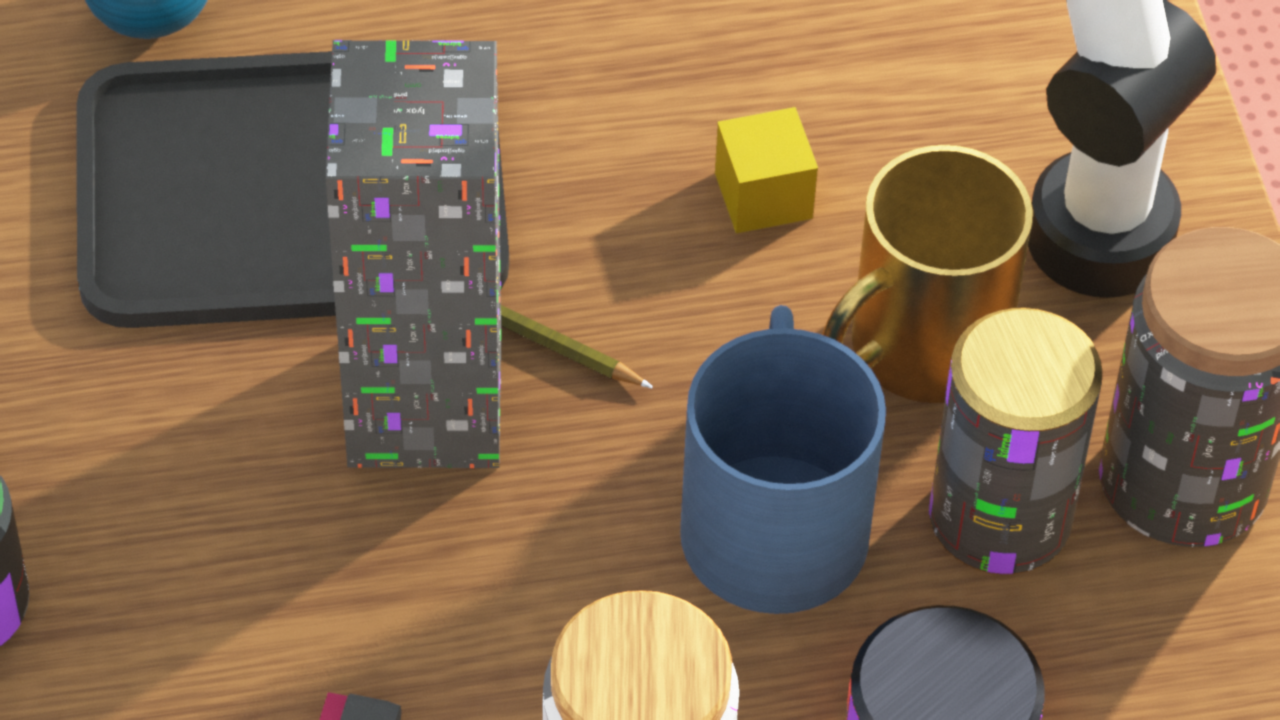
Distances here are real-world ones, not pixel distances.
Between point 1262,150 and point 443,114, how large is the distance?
1.539 m

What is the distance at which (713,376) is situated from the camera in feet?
5.380

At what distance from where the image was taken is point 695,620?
1503 millimetres

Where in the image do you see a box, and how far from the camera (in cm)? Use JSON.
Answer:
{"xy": [416, 251], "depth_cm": 158.0}

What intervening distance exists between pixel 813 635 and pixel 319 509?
235 mm

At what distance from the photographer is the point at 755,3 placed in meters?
1.888

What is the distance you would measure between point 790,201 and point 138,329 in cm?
32.0

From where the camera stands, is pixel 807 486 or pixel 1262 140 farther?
pixel 1262 140

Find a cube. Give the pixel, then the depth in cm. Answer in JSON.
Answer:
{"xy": [765, 170], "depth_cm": 177.2}

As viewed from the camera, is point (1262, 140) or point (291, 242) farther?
point (1262, 140)

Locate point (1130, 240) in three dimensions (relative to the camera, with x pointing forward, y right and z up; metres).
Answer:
(1.757, 0.234, 0.057)

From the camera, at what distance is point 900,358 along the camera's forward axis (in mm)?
1720

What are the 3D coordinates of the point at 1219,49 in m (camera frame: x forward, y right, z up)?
(3.045, 0.479, 0.256)

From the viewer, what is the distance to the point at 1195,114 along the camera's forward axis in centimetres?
185.0

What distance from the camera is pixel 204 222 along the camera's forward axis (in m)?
1.792

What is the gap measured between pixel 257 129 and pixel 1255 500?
524mm

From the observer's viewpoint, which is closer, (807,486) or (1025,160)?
(807,486)

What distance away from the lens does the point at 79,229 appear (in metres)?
1.777

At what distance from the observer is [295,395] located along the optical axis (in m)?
1.735
